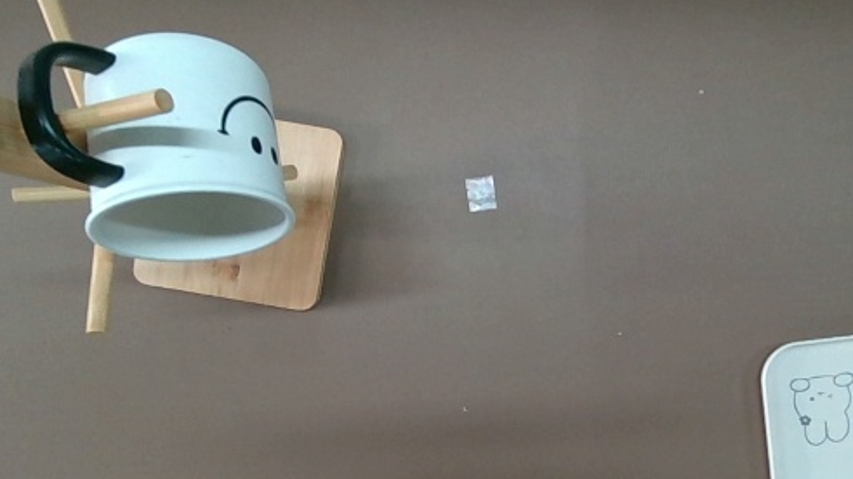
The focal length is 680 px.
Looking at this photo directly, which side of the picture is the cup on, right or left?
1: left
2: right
1

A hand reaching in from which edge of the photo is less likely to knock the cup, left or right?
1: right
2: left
1

